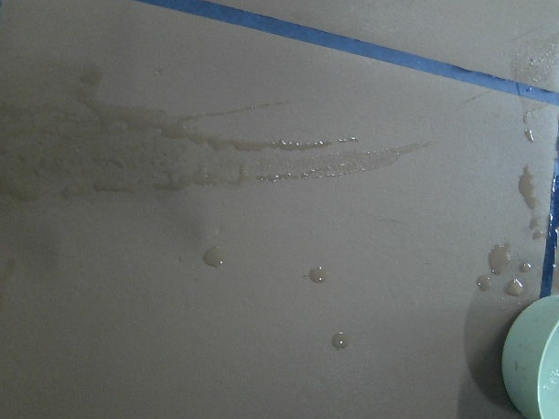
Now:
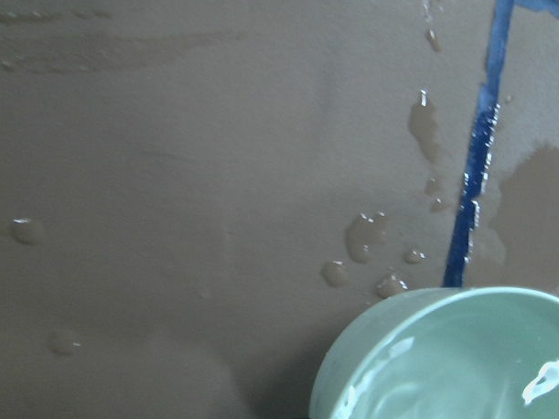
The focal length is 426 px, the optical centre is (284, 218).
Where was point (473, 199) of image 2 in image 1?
[555, 229]
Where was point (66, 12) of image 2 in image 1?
[334, 140]
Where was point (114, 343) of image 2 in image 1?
[370, 336]
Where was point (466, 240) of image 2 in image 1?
[552, 254]
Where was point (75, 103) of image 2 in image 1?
[342, 194]
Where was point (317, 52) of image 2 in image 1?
[467, 149]
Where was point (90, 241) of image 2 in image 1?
[354, 276]
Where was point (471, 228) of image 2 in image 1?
[555, 246]
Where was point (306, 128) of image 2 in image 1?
[464, 196]
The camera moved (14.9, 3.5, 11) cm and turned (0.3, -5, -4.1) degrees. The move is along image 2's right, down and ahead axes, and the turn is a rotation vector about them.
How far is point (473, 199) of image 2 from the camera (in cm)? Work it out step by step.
Same point in image 1: (555, 229)
Lens distortion: small
With the camera's turn undone = (555, 229) rotated by (-0.3, 5, 4.1) degrees = (609, 254)
Parallax in x = 609 - 473 = 136 px
Pixels from centre = 609 - 284 = 325 px
Depth = (focal length * move right - pixels from centre * move ahead) / parallax = (426 * 14.9 - 325 * 11) / 136 = (6347.4 - 3575) / 136 = 2772.4 / 136 = 20.4 cm
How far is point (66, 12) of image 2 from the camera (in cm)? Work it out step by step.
Same point in image 1: (334, 140)
Lens distortion: small
With the camera's turn undone = (334, 140) rotated by (-0.3, 5, 4.1) degrees = (378, 146)
Parallax in x = 378 - 66 = 312 px
Pixels from centre = 378 - 284 = 94 px
Depth = (focal length * move right - pixels from centre * move ahead) / parallax = (426 * 14.9 - 94 * 11) / 312 = (6347.4 - 1034) / 312 = 5313.4 / 312 = 17.0 cm
